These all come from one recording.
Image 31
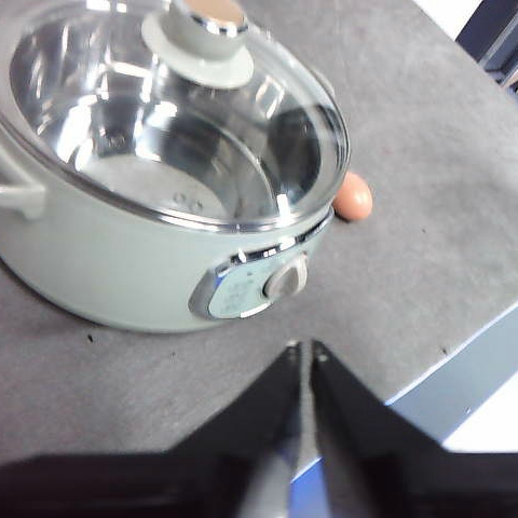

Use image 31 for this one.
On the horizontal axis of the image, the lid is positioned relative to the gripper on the left.
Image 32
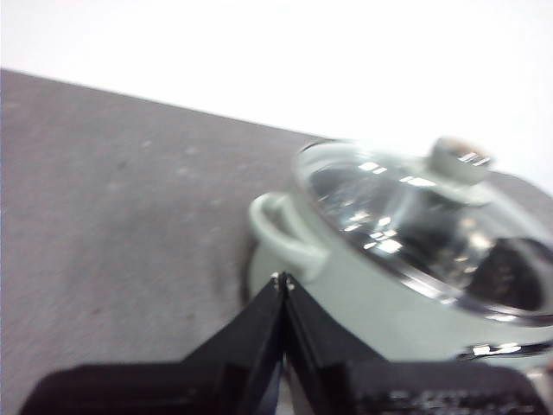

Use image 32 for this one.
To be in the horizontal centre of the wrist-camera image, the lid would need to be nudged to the left.
